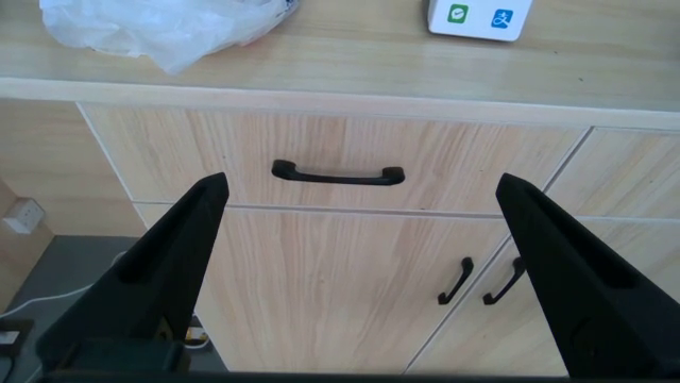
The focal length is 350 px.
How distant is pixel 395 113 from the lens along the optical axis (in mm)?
308

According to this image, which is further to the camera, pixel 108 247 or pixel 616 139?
pixel 108 247

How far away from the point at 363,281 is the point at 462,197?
218mm

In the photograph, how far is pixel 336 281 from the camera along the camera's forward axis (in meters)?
0.541

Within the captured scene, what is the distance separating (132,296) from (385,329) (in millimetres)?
659

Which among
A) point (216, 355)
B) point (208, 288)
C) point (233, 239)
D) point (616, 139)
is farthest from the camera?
point (216, 355)

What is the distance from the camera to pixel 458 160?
358 millimetres

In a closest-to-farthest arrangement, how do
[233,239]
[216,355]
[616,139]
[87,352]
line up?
1. [87,352]
2. [616,139]
3. [233,239]
4. [216,355]

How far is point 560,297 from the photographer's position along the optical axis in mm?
91

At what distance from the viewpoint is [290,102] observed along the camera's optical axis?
0.297 m

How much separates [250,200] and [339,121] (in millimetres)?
158

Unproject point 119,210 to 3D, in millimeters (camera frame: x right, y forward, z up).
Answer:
(-691, 1095, -30)

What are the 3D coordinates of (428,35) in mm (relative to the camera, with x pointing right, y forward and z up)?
(91, 343, 164)

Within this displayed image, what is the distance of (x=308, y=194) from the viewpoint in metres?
0.400

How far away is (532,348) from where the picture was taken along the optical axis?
2.558 feet

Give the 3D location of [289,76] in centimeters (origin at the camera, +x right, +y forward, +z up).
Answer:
(-4.0, 29.1, 10.4)

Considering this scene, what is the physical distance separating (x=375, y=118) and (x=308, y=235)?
8.03 inches

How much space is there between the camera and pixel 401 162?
1.176 feet

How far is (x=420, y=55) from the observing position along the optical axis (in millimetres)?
318

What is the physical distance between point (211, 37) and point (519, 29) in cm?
28.9

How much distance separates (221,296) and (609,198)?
0.566 meters

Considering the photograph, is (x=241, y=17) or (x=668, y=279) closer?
(x=241, y=17)
